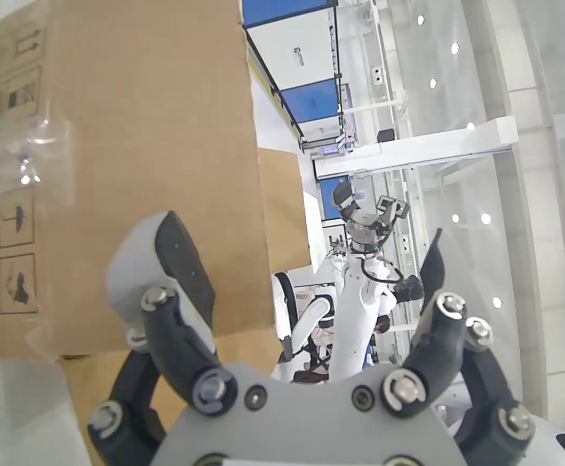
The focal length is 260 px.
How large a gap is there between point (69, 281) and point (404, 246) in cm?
725.0

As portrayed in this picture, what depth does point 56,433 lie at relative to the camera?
27.8 centimetres

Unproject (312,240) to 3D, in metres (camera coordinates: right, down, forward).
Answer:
(0.229, 0.057, 1.891)

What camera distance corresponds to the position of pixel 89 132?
0.495ft

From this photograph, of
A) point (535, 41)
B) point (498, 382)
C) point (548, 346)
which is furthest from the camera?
point (548, 346)

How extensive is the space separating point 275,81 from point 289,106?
730 mm

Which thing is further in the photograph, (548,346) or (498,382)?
(548,346)

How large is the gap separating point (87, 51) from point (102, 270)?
131 millimetres

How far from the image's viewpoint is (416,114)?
18.009 ft

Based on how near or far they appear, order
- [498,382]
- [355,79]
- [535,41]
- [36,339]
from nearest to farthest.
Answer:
[498,382] → [36,339] → [535,41] → [355,79]

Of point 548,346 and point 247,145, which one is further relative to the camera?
point 548,346

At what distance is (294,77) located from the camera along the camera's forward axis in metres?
3.519

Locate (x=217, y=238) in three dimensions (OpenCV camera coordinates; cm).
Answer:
(-3.7, 0.3, 15.2)

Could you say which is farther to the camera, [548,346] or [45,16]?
[548,346]

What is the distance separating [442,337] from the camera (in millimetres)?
68

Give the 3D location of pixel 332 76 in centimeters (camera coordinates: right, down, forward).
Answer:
(71.2, -229.5, 352.9)

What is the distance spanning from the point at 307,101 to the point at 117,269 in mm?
4655

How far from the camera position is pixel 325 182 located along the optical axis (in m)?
6.760

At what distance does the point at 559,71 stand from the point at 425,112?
2.627 metres

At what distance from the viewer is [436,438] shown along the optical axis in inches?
1.98

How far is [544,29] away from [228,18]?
18.743 feet

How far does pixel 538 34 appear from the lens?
10.090ft

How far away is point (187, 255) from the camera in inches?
4.18
